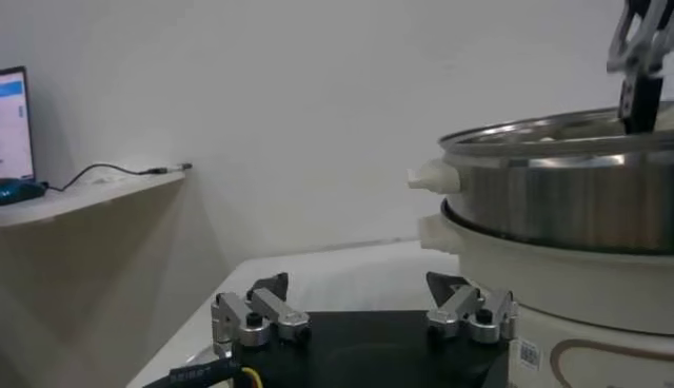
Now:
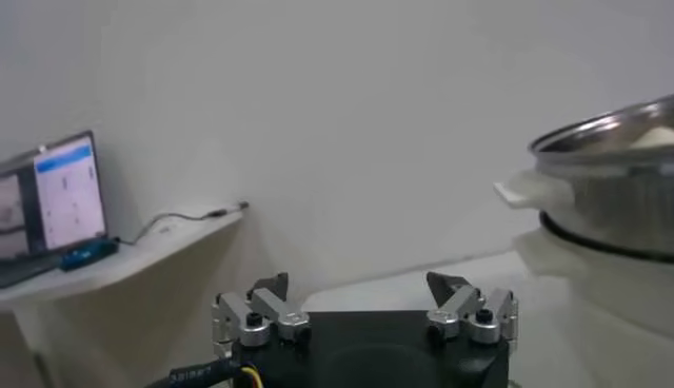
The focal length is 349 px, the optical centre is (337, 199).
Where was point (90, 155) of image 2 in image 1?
[21, 93]
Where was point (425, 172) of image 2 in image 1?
[366, 155]
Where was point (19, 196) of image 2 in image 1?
out of view
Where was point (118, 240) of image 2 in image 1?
[46, 185]
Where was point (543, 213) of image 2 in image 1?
[445, 201]
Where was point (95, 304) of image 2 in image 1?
[16, 251]
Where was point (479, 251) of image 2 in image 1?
[406, 234]
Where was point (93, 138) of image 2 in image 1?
[26, 77]
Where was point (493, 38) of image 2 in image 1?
[442, 37]
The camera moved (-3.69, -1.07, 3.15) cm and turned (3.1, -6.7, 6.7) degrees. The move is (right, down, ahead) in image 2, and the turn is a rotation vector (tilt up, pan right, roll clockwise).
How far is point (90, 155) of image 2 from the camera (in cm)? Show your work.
In image 1: (21, 93)
Lens distortion: small
With the camera's turn undone = (21, 93) rotated by (-3.1, 6.7, -6.7) degrees = (84, 153)
Parallax in x = 84 - 90 = -6 px, too small to triangulate
Estimated depth ≈ 77.4 cm
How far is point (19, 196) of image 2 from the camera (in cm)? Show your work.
In image 1: out of view, so can't triangulate
Estimated depth ≈ 83.9 cm
